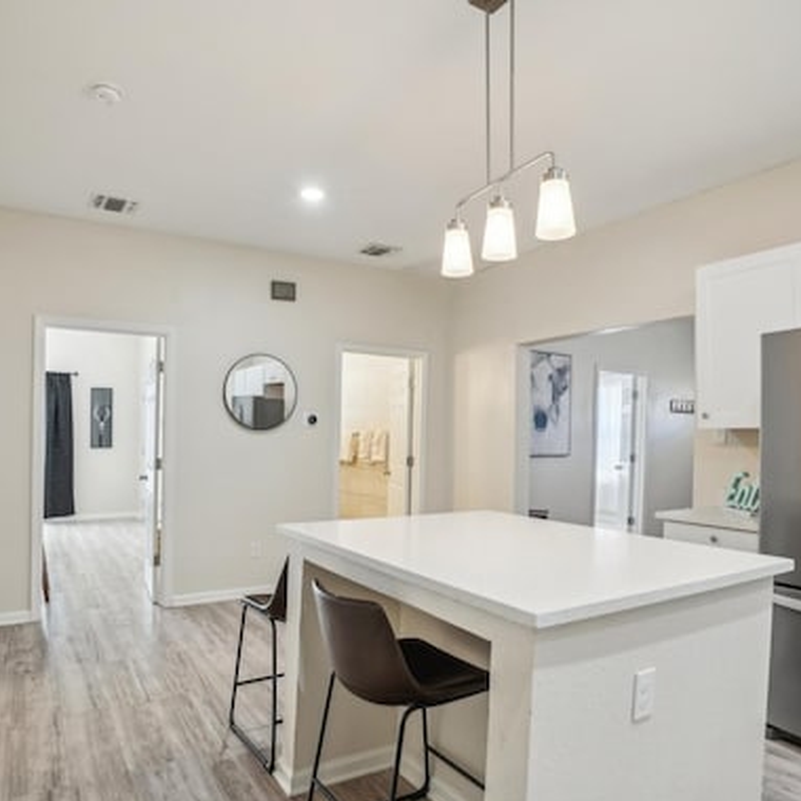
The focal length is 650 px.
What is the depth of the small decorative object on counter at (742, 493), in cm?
347.0
